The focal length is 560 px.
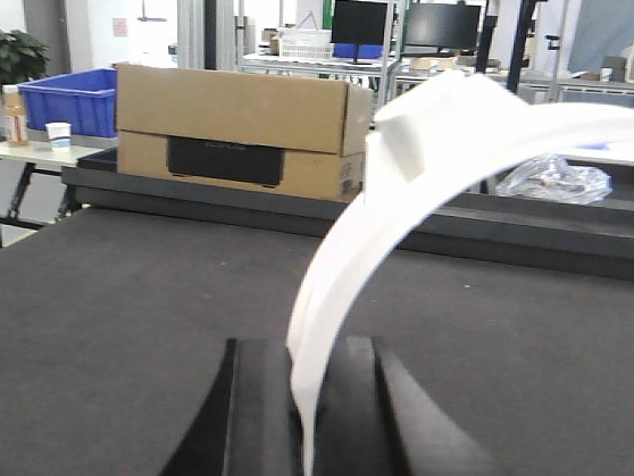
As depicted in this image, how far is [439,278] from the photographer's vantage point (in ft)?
3.024

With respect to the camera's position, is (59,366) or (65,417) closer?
(65,417)

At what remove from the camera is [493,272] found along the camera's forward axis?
37.70 inches

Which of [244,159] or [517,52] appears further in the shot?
[517,52]

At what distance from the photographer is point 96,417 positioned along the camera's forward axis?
0.583 m

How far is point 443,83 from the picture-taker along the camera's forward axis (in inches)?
4.32

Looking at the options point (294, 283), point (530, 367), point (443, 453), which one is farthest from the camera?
point (294, 283)

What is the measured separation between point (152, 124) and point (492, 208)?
2.355ft

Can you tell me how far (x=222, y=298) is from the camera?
830mm

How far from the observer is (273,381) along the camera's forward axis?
3.82 inches

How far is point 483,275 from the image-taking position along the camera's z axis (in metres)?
0.942

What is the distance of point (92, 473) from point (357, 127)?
2.522 feet

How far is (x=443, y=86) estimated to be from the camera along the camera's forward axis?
10.9 centimetres

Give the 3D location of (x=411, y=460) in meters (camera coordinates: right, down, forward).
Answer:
(0.012, 0.029, 0.075)

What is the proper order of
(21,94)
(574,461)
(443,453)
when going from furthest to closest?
(21,94) > (574,461) > (443,453)

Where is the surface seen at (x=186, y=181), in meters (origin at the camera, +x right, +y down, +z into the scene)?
(-0.258, -0.113, 1.107)

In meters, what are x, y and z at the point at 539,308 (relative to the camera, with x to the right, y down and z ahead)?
(0.329, 0.104, 0.849)

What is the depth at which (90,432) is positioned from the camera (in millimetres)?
562

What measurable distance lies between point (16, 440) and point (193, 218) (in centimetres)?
62.1

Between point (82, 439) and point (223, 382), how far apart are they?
1.744 ft

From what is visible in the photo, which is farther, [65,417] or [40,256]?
[40,256]

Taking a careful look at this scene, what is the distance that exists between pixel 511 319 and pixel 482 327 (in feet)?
0.177

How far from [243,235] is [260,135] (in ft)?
0.626
